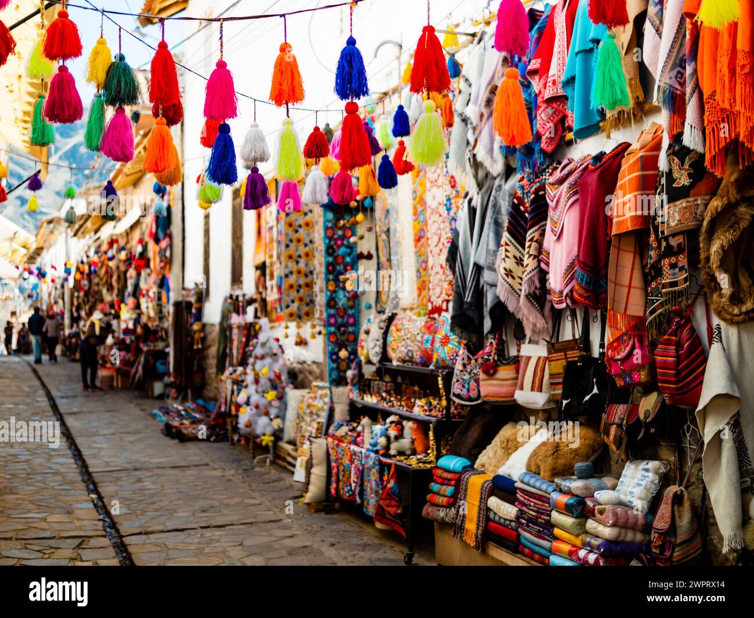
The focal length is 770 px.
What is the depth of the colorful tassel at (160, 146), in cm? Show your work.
Edges: (162, 118), (154, 174)
True size ≈ 30.3 cm
Size in the image = sqrt((162 - 154)^2 + (174 - 118)^2) = 57 px
Distance from the camera = focal length * true size / size in the image = 770 * 30.3 / 57 = 409.3 cm
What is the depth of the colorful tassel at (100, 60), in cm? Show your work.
Edges: (104, 37), (88, 82)
True size ≈ 23.8 cm
Size in the image = sqrt((104 - 88)^2 + (82 - 37)^2) = 48 px
Distance from the camera = focal length * true size / size in the image = 770 * 23.8 / 48 = 381.8 cm
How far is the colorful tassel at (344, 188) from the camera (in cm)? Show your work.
Edges: (343, 170), (343, 205)
True size ≈ 23.9 cm
Size in the image = 205 - 170 = 35 px
Distance from the camera = focal length * true size / size in the image = 770 * 23.9 / 35 = 525.8 cm
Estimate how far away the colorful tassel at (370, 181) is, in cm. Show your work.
Edges: (363, 166), (372, 196)
True size ≈ 22.6 cm
Size in the image = sqrt((372 - 363)^2 + (196 - 166)^2) = 31 px
Distance from the camera = focal length * true size / size in the image = 770 * 22.6 / 31 = 561.4 cm
